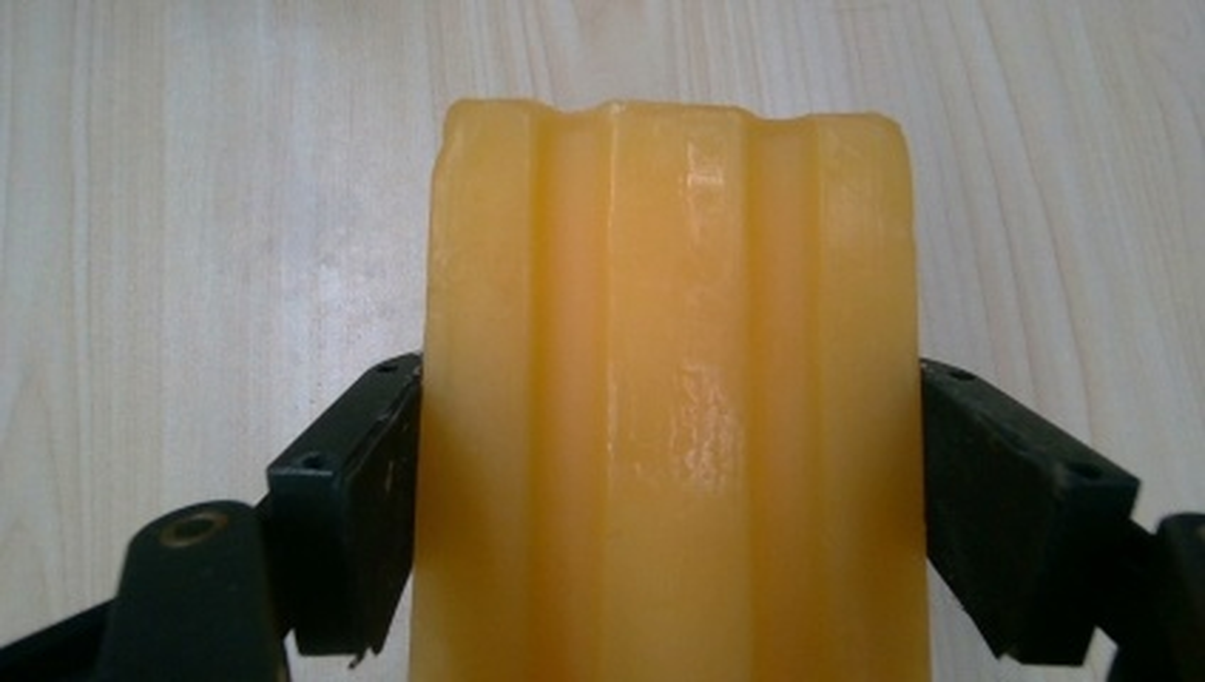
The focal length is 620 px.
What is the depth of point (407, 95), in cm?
19.5
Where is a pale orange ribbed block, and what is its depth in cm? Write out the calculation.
Pixel: (672, 527)
Endpoints: (424, 392), (916, 392)
Size in pixels = 916 - 424 = 492 px
Real size: about 6.4 cm
Distance from the camera = focal length * real size / size in pixels = 620 * 6.4 / 492 = 8.1 cm
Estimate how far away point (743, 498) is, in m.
0.077
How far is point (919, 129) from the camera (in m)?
0.194
